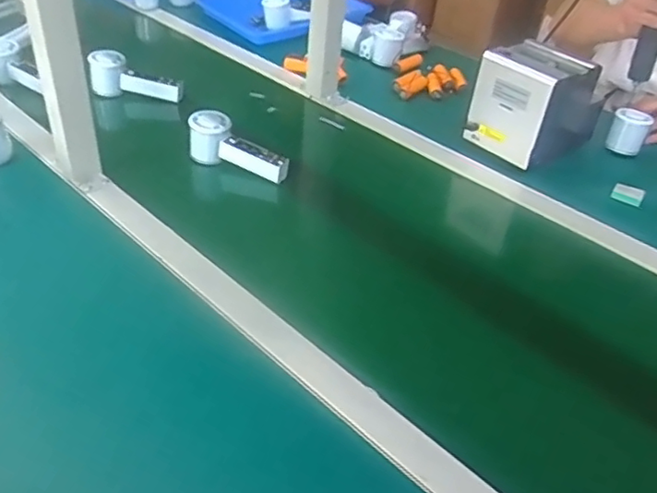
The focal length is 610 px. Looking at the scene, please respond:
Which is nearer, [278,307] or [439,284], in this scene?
[439,284]

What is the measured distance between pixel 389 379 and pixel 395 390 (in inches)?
0.85

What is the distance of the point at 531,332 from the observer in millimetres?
989

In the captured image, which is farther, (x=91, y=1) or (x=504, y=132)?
(x=91, y=1)

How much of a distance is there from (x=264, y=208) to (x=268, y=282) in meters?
0.153

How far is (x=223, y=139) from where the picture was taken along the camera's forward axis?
83.9 cm

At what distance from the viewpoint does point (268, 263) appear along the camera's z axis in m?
1.231

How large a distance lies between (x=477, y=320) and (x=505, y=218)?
0.640 ft

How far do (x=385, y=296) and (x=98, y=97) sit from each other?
617 mm

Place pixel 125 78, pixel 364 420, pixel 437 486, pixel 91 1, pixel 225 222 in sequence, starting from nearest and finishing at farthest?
pixel 437 486 < pixel 364 420 < pixel 125 78 < pixel 225 222 < pixel 91 1

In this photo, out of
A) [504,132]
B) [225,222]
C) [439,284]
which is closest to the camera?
[504,132]

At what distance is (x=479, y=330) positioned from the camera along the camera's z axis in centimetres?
105.8

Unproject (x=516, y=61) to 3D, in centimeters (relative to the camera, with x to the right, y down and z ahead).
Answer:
(26.2, -25.8, 84.7)

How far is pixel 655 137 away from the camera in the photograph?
1.012 m

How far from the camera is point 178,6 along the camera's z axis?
4.498 feet

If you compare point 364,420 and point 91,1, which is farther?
point 91,1

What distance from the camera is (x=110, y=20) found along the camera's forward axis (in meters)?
1.369

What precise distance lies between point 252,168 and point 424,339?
49.0cm

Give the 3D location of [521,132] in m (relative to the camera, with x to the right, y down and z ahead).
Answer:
(0.278, -0.164, 0.871)

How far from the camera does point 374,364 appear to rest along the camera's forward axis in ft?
3.886

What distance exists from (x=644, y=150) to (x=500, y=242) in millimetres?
293

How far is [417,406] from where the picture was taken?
1137 mm

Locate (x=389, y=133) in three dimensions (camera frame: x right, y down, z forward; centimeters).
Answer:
(10.6, -19.6, 105.1)
